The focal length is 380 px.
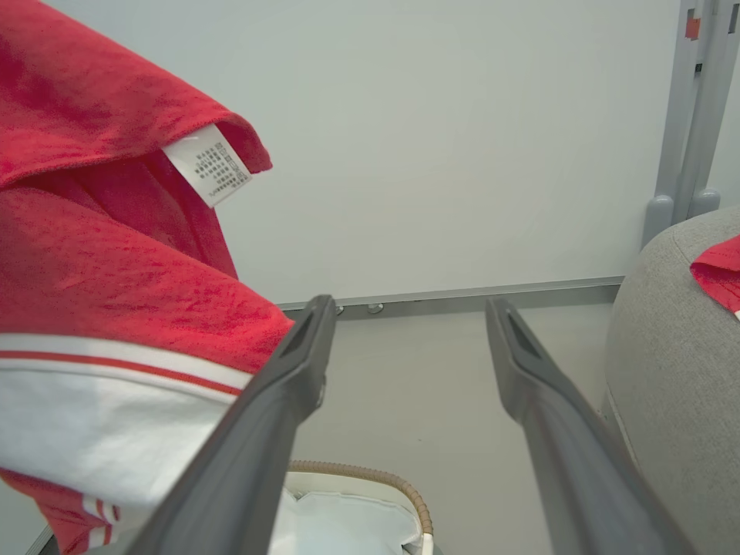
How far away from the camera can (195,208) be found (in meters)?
0.207

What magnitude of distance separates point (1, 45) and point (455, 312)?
2.571 ft

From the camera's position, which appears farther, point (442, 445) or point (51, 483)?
point (442, 445)

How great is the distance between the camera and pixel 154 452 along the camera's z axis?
6.69 inches

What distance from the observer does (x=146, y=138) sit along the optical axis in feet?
0.534

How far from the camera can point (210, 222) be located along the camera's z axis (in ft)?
0.700

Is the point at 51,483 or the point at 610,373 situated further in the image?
the point at 610,373

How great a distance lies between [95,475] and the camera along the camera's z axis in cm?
16.8

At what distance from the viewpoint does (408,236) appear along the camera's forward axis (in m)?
0.722

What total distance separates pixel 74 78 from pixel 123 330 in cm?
10.2

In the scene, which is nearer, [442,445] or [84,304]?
[84,304]

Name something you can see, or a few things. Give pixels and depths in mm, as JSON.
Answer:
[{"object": "held garment", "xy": [57, 270], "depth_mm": 155}]

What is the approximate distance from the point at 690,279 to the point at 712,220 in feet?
0.285

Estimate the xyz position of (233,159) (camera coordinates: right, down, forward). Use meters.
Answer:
(-0.064, -0.056, 0.183)

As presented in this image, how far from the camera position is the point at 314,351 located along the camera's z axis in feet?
0.296

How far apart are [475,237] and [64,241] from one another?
0.628 metres

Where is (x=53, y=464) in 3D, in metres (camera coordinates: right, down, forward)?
(-0.136, 0.080, 0.166)

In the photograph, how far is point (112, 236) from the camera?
16.6cm
